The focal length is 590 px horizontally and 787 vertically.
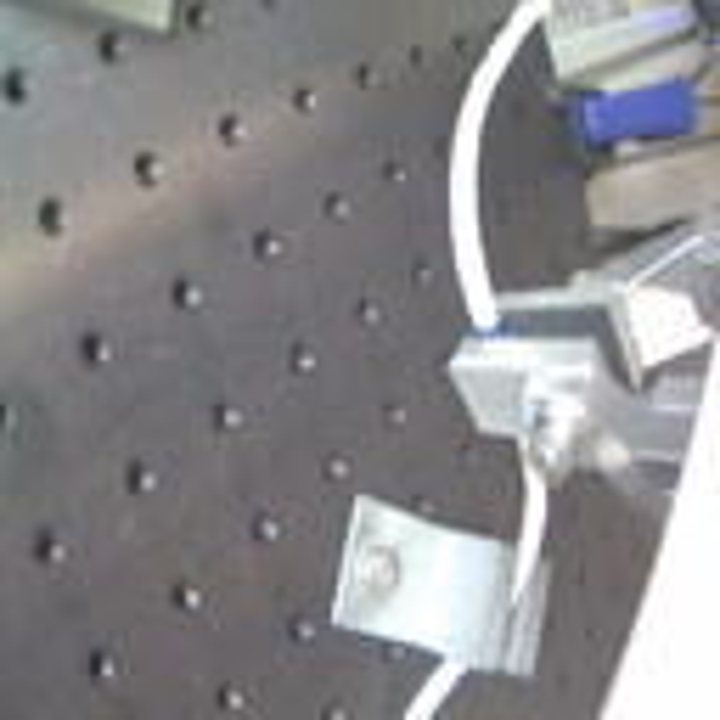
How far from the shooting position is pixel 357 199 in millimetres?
167

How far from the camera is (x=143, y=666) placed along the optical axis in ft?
0.411

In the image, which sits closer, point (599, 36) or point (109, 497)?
point (109, 497)

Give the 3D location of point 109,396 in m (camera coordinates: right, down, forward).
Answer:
(-0.054, 0.006, 0.124)

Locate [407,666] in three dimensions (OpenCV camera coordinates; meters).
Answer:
(0.016, 0.072, 0.174)

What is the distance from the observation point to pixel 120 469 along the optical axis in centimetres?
12.5

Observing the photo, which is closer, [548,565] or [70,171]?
[70,171]

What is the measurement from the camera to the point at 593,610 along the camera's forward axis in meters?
0.241

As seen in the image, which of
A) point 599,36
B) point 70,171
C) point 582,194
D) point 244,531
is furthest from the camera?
point 599,36

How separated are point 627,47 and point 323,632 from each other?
367 mm

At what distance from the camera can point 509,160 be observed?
211 mm

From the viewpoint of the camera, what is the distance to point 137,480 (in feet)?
0.427

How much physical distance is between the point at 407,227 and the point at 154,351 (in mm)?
84

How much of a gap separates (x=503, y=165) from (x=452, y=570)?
0.364ft

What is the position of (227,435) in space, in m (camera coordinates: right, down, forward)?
(-0.031, 0.014, 0.141)

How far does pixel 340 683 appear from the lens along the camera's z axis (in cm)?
15.8

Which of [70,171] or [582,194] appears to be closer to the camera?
[70,171]

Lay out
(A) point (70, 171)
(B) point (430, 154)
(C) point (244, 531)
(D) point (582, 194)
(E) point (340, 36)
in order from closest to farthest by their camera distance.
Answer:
(A) point (70, 171) < (C) point (244, 531) < (E) point (340, 36) < (B) point (430, 154) < (D) point (582, 194)

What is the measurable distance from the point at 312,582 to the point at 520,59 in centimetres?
16.9

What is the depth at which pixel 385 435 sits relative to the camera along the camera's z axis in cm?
17.1

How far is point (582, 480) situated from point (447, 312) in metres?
0.096

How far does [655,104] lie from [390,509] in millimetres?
168

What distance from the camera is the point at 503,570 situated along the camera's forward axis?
0.160 m
